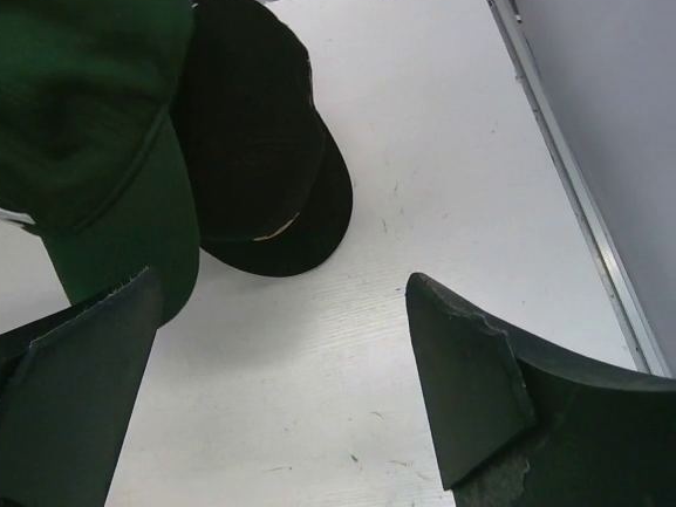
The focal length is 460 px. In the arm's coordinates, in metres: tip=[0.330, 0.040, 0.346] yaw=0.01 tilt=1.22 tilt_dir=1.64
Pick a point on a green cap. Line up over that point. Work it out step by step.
Green cap: at (43, 74)
Spot straight below the gripper: (352, 353)
Offset right in the image ≈ -0.111 m
Offset up in the image ≈ 0.099 m
Image right, in the arm's axes = (cos(yaw), sin(yaw)) = (cos(0.01), sin(0.01)) = (1.000, 0.010)
Image up, in the arm's axes = (-sin(yaw), cos(yaw)) = (-0.010, 1.000)
Move = offset right * image right + offset up * image up = -0.111 * (1.000, 0.010) + 0.099 * (-0.010, 1.000) = (-0.112, 0.098) m
Goal = tip + move = (0.330, 0.040) + (-0.112, 0.098) = (0.218, 0.138) m
Length of the move = sqrt((-0.112)^2 + 0.098^2) = 0.149 m
Lined up to begin with (within 0.02 m)? 0.149 >= 0.02, so no
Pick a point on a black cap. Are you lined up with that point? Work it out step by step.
Black cap: at (254, 139)
Spot straight below the gripper: (352, 353)
Offset right in the image ≈ -0.046 m
Offset up in the image ≈ 0.122 m
Image right, in the arm's axes = (cos(yaw), sin(yaw)) = (cos(0.01), sin(0.01)) = (1.000, 0.010)
Image up, in the arm's axes = (-sin(yaw), cos(yaw)) = (-0.010, 1.000)
Move = offset right * image right + offset up * image up = -0.046 * (1.000, 0.010) + 0.122 * (-0.010, 1.000) = (-0.047, 0.122) m
Goal = tip + move = (0.330, 0.040) + (-0.047, 0.122) = (0.283, 0.162) m
Length of the move = sqrt((-0.047)^2 + 0.122^2) = 0.131 m
Lined up (within 0.02 m)? 0.131 >= 0.02, so no
